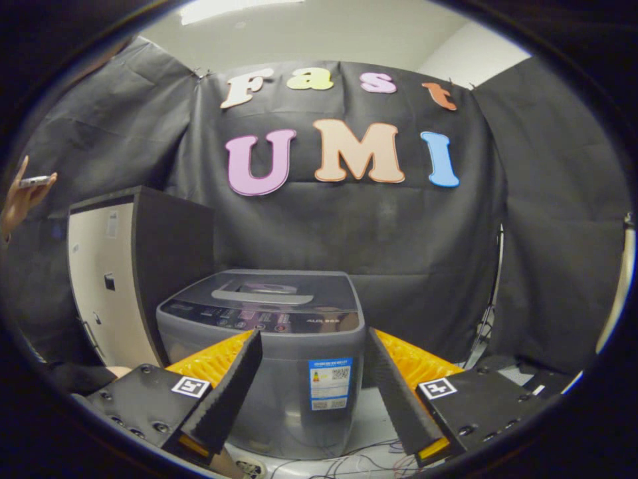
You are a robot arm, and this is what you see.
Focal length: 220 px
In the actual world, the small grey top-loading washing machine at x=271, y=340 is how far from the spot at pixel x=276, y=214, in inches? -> roughly 22.5 in
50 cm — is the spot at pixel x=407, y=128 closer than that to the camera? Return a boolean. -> false
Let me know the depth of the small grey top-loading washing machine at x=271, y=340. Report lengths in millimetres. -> roughly 267 mm
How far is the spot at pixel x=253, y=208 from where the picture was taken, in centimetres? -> roughly 77.2 cm
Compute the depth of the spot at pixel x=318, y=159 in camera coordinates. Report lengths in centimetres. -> roughly 73.3 cm
